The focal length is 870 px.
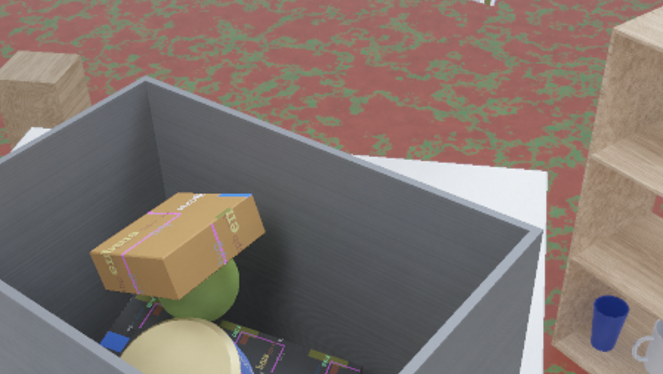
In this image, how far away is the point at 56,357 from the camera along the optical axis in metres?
0.425

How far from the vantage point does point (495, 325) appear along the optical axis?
0.450 m

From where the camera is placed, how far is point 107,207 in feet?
2.004

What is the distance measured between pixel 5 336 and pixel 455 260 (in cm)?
25.5

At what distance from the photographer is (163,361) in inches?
19.56

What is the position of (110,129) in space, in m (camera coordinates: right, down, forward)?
(-0.152, -0.040, 0.588)

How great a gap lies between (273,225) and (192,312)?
0.083 metres

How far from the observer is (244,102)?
283.6 centimetres

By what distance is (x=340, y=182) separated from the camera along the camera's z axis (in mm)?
529

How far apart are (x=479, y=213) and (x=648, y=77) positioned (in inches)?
50.30

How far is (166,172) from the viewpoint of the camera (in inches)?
25.30

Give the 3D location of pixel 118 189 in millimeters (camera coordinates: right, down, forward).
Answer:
(-153, 2, 615)

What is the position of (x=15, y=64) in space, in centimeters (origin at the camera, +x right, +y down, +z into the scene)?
(-71.8, -27.9, 194.1)

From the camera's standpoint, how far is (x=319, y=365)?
57.2cm

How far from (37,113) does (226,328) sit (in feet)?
4.893

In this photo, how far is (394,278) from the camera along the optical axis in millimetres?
542
